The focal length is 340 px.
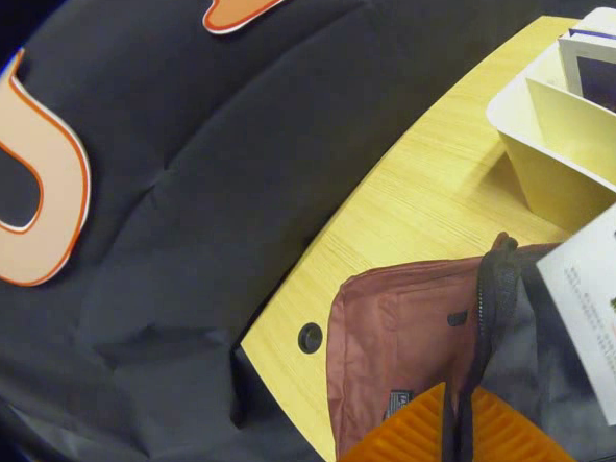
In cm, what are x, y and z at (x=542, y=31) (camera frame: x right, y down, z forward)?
(48.1, -58.3, 52.6)

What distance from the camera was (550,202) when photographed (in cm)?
30.6

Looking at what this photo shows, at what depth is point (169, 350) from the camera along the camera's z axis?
55.4 cm

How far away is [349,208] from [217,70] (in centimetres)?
36.6

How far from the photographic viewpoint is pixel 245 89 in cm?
38.0

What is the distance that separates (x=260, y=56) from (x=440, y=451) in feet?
1.43

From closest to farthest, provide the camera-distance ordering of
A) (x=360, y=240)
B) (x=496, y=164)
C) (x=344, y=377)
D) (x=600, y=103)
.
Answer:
(x=600, y=103) < (x=344, y=377) < (x=496, y=164) < (x=360, y=240)

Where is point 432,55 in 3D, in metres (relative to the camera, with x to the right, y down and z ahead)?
(0.181, -0.359, 0.490)

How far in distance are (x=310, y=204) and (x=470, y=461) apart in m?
0.51

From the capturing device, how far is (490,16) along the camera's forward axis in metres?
0.48

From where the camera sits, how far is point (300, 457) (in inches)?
18.42

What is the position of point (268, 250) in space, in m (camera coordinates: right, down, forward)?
(-0.068, 0.036, 0.559)

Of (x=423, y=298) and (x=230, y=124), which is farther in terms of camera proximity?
(x=230, y=124)

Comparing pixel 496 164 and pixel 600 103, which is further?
pixel 496 164

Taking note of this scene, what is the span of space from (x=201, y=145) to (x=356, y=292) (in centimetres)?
28.5

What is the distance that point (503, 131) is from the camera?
259mm

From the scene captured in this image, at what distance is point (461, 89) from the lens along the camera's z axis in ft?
1.89

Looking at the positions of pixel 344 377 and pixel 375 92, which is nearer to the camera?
pixel 344 377

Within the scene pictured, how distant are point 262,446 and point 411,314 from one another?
0.41m

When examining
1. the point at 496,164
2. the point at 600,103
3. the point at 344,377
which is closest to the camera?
the point at 600,103

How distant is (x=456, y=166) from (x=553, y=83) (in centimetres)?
23.5

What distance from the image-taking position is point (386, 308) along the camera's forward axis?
14.23 inches

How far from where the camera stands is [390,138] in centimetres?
57.6
